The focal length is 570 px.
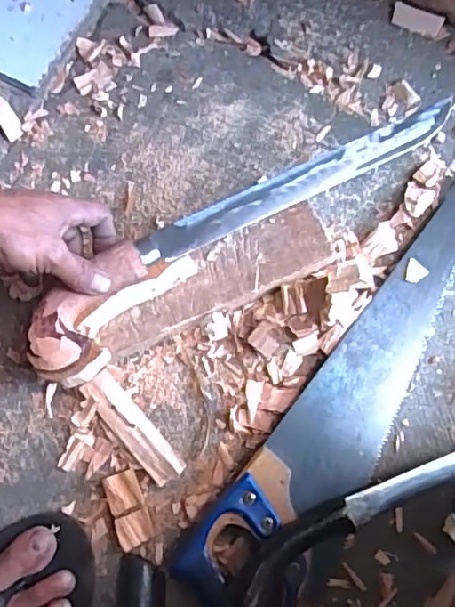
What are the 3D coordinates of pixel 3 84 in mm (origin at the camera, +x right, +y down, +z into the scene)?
(-229, -224, 608)

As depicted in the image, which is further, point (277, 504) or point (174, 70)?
point (174, 70)

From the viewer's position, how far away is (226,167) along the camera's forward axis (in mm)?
593

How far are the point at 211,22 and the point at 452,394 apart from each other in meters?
0.469

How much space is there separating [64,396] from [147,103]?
31.3 cm

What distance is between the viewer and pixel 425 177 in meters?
0.585

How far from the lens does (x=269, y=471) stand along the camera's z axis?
486 millimetres

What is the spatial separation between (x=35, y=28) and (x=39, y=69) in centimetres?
4.9

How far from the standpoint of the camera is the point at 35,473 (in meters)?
0.511

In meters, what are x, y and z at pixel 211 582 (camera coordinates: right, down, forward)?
(-0.013, 0.227, 0.451)

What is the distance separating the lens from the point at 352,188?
1.946 ft

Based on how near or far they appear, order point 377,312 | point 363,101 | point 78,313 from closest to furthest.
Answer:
1. point 78,313
2. point 377,312
3. point 363,101

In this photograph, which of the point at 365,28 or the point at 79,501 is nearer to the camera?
the point at 79,501

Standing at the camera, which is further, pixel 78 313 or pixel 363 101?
pixel 363 101

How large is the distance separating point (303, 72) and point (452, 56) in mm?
167

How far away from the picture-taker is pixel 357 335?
1.750 feet

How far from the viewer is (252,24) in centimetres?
64.6

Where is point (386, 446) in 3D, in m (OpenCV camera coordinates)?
(0.146, 0.131, 0.513)

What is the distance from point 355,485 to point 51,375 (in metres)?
0.280

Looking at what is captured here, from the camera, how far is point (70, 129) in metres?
0.608

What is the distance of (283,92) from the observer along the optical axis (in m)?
0.619

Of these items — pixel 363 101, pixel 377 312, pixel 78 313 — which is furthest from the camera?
pixel 363 101

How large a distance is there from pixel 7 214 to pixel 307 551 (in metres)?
0.352
